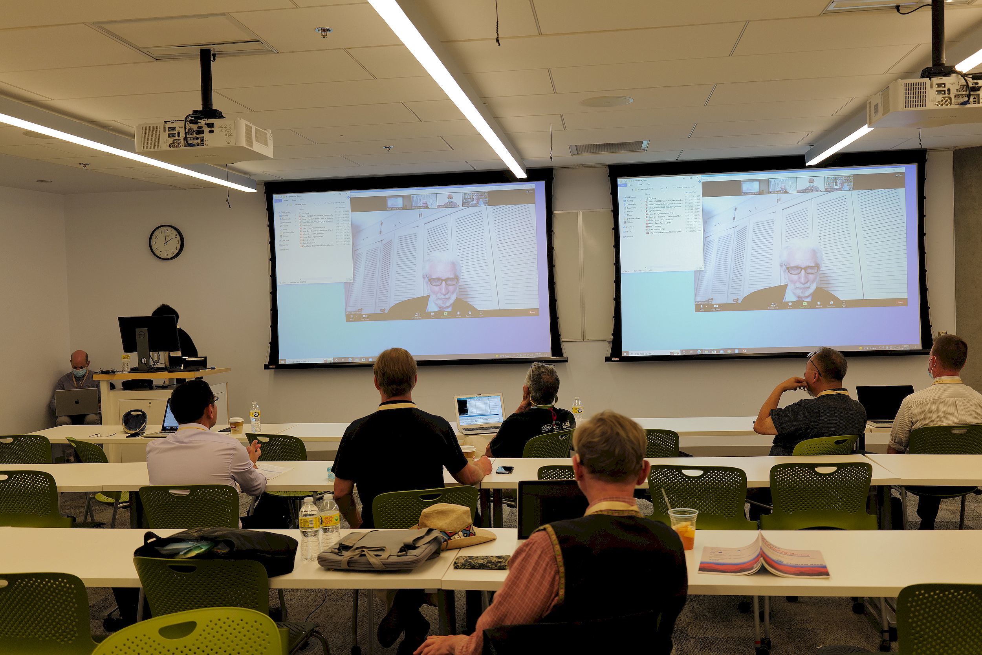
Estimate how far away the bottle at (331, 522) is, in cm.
319.1
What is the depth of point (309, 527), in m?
3.09
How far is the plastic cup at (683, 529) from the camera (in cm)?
310.8
